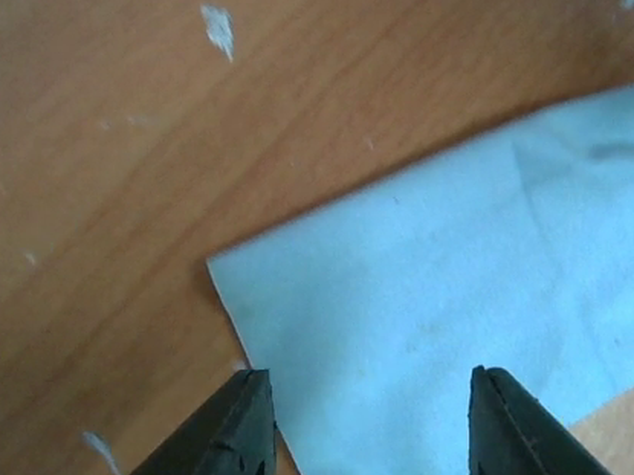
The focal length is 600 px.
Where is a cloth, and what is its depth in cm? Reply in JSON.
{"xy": [570, 248], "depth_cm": 14.6}
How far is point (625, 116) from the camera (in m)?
0.154
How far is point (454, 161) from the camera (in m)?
0.144
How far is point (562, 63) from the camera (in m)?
0.155
